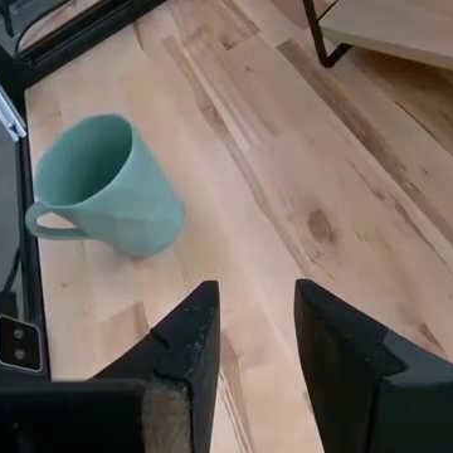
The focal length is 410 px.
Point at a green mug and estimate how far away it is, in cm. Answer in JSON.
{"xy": [113, 189], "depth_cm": 28.0}
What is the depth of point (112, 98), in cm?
50.8
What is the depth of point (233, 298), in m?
0.31
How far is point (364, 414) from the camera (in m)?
0.07
